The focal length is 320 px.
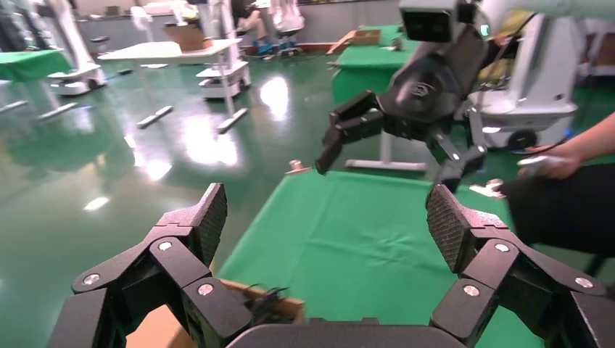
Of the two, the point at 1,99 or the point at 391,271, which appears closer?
the point at 391,271

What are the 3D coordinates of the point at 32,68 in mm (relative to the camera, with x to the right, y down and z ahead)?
(-3343, -1329, 3797)

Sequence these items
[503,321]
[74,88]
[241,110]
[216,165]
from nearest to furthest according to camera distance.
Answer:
[503,321] < [216,165] < [241,110] < [74,88]

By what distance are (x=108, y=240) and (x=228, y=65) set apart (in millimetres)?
2708

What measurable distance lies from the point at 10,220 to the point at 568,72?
3.869 metres

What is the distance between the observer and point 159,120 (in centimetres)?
350.8

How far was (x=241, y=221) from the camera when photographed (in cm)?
201.6

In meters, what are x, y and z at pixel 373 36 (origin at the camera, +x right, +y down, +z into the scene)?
(0.450, -0.973, 2.164)

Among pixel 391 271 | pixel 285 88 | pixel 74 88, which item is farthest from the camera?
pixel 74 88

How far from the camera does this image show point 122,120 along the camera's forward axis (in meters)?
3.591

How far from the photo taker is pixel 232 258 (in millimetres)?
693

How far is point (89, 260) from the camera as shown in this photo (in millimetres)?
1859

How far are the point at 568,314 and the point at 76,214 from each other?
9.069ft

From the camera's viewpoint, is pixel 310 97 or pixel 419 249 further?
pixel 310 97

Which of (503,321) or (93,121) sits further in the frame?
(93,121)

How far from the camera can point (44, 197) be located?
7.964 ft

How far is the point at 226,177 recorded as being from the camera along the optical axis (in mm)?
2444

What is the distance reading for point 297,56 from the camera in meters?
5.487

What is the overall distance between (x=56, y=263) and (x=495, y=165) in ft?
9.454

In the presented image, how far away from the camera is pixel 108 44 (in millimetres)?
5213

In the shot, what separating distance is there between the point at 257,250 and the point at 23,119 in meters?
4.689

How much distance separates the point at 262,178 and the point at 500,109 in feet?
5.694

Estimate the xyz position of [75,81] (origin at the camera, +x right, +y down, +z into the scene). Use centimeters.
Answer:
(-343.8, -142.5, 461.6)
